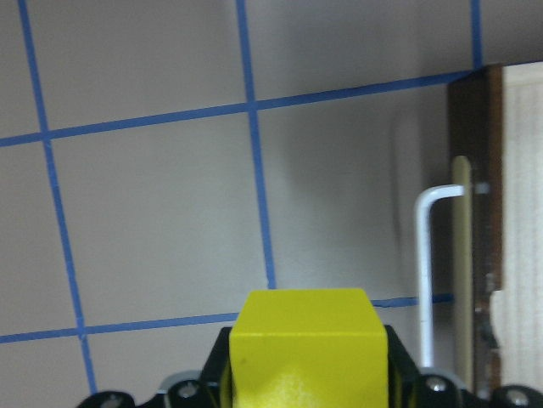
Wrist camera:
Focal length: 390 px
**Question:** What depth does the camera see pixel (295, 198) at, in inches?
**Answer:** About 17.5 in.

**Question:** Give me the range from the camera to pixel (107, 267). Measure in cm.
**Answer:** About 47.0 cm.

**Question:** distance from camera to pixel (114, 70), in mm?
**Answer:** Approximately 437 mm.

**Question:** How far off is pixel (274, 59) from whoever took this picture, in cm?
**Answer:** The depth is 42.5 cm.

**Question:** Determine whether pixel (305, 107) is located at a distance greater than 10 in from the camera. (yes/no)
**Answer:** Yes.

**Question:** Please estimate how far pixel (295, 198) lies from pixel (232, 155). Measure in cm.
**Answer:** It comes to 8.5 cm.

